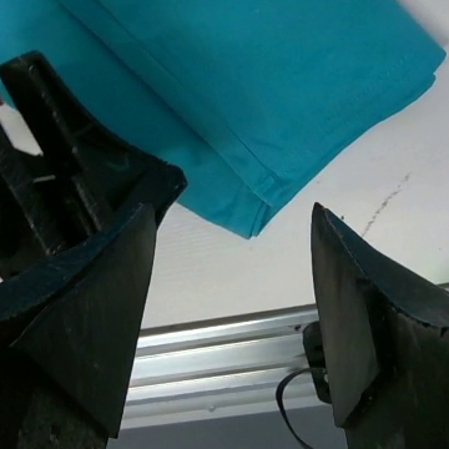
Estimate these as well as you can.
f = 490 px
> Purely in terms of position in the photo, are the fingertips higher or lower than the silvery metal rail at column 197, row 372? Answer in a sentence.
The fingertips are higher in the photo.
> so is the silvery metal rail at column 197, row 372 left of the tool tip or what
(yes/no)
Yes.
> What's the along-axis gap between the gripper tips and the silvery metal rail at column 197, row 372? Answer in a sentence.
Along the gripper's pointing direction, the silvery metal rail at column 197, row 372 lies ahead of the fingertips by 0.03 m.
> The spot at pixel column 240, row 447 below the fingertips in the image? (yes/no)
Yes.
